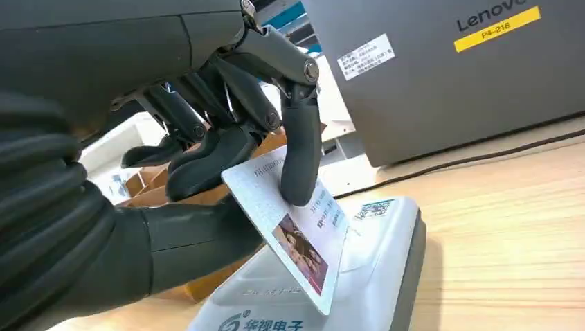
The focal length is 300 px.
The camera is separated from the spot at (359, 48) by 14.2 inches.
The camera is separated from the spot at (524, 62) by 12.1 inches.
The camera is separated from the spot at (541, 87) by 12.2 inches.
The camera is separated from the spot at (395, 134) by 15.3 inches.
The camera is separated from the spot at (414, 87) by 14.0 inches.
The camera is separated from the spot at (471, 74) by 12.9 inches.
